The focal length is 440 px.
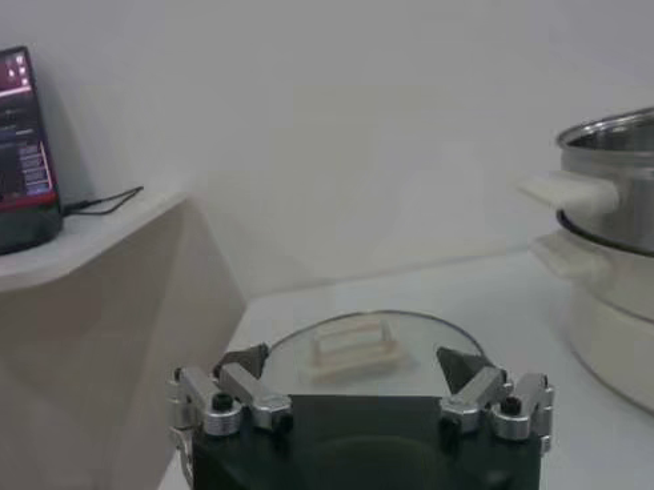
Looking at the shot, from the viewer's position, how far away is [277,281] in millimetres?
770

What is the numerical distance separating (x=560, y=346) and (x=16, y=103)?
816 millimetres

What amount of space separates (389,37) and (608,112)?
0.34 metres

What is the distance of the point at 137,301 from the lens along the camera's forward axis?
0.81 meters

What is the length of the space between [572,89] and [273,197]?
0.48 metres

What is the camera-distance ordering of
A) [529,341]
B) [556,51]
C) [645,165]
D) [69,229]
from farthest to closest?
[556,51], [69,229], [529,341], [645,165]

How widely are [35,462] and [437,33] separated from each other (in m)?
1.17

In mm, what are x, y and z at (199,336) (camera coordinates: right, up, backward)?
(-238, -170, -821)

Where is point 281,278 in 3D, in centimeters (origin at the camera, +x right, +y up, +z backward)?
(-7.9, -5.9, -76.8)

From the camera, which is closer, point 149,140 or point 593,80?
point 593,80

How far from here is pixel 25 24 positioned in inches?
26.18

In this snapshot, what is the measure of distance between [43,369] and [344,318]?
656mm

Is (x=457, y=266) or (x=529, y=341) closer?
(x=529, y=341)

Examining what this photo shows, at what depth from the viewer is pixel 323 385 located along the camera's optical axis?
0.49m

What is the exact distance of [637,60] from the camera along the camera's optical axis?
24.02 inches

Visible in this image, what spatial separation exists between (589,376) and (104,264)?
2.477ft

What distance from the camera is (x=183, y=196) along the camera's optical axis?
2.322 ft

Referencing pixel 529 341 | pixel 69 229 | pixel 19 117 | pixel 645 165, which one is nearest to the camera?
pixel 645 165

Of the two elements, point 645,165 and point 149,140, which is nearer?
point 645,165

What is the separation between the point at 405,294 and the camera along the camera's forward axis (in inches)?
25.79

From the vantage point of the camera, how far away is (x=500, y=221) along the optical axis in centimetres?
70.3

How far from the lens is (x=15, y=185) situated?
2.240 feet

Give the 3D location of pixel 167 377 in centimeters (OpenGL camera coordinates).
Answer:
(-31.2, -25.8, -85.9)
